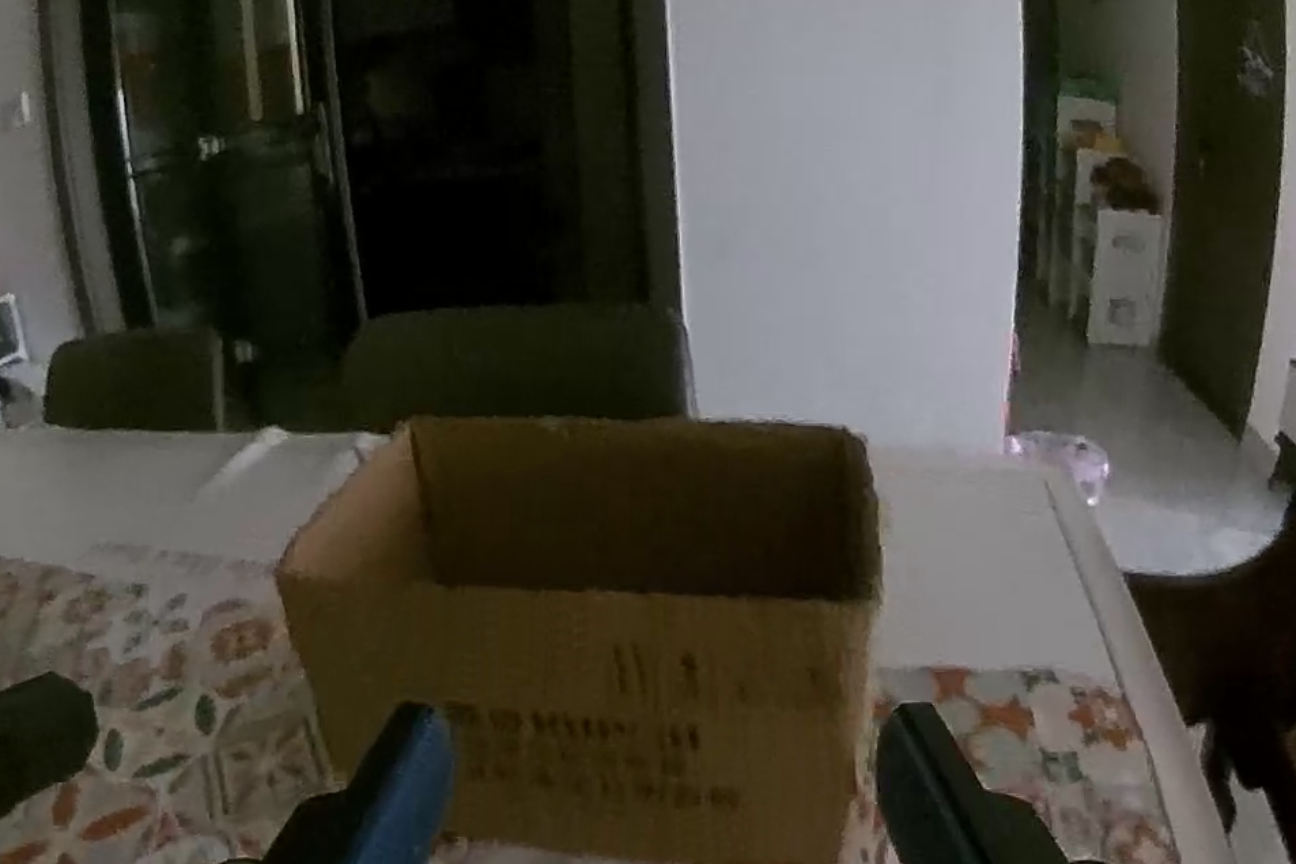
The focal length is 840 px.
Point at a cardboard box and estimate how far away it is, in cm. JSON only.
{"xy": [633, 618], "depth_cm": 27.6}
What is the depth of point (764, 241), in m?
1.387
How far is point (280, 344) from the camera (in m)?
1.808
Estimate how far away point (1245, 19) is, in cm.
199.5
